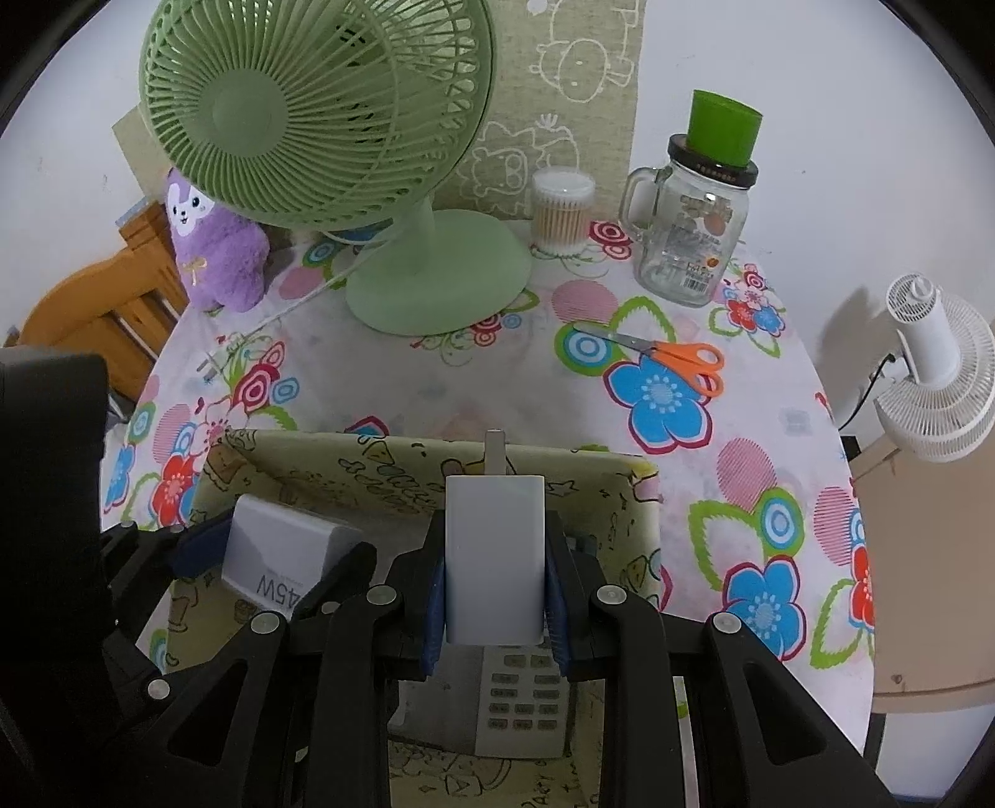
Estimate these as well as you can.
Prompt: Assuming the lens faces north, is the plain white adapter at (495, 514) east or west of the handle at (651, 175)?
Response: west

Prompt: Which would be the incorrect pick if the instruction was 'take the one on the right in this view', the plain white adapter or the handle?
Response: the plain white adapter

Prompt: Once the picture is rotated 180 degrees, which would have the smaller top-origin y pixel value, the handle or the plain white adapter?
Response: the plain white adapter

Prompt: If the handle and the plain white adapter were lined up directly in front of the lens without changing how far each is from it, which would be at least partly hidden, the plain white adapter or the handle?
Response: the handle

Prompt: Rebuilding this photo as paper cutout layers, should the handle be placed behind the plain white adapter?
Response: yes

